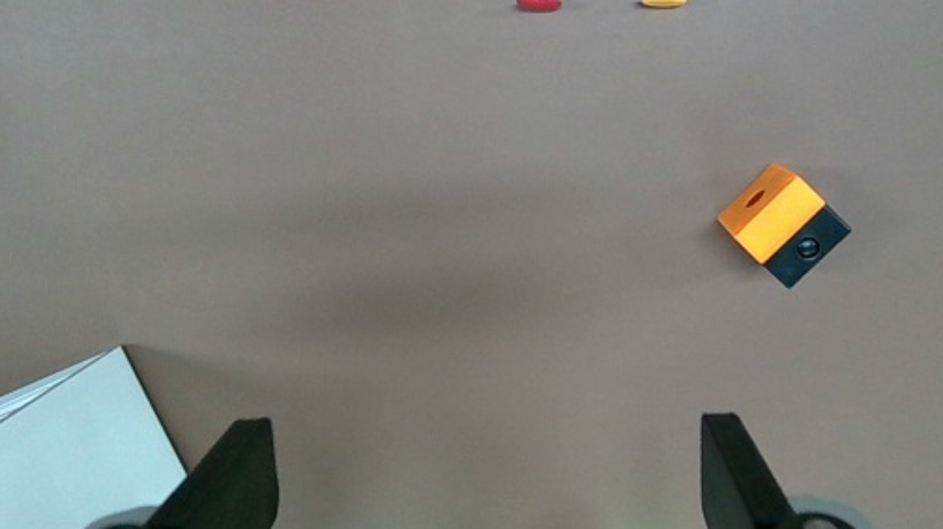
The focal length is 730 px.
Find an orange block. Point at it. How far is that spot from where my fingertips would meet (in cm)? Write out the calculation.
Where the fingertips would meet: at (488, 428), depth ≈ 16.4 cm
Orange block: at (779, 200), depth ≈ 58.5 cm
Forward = object depth - fingertip depth = 58.5 - 16.4 = 42.1 cm
Right of the fingertips ≈ 20.8 cm
Down from the fingertips ≈ -3.1 cm
Straight-line distance = √(forward² + right² + down²) = √(42.1² + 20.8² + (-3.1)²) = 47.1 cm
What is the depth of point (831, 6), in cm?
63.1
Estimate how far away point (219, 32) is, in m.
0.657
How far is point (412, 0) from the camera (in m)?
0.645
